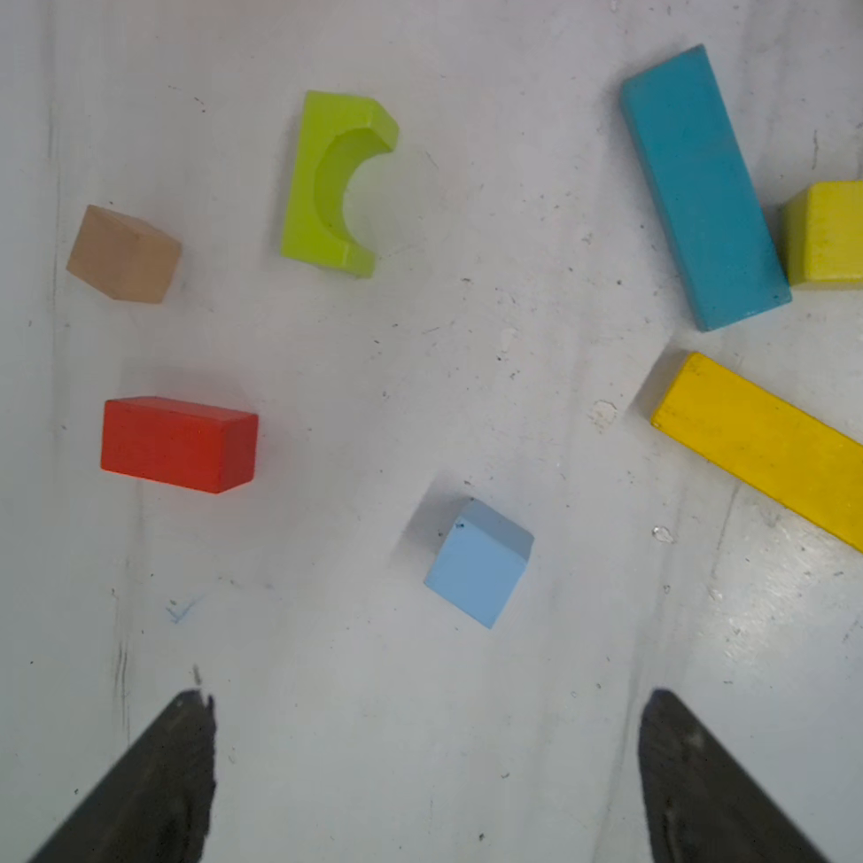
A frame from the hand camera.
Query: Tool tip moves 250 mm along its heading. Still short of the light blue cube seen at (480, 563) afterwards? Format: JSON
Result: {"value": false}
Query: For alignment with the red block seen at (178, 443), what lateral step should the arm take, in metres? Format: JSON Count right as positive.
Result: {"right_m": -0.096}
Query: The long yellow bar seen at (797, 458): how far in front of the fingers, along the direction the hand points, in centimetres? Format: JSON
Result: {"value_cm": 10.9}
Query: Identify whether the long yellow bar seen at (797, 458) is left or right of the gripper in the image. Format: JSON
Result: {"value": "right"}
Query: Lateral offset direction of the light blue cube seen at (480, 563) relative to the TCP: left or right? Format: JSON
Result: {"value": "right"}
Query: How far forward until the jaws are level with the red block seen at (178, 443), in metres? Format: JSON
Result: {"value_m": 0.147}
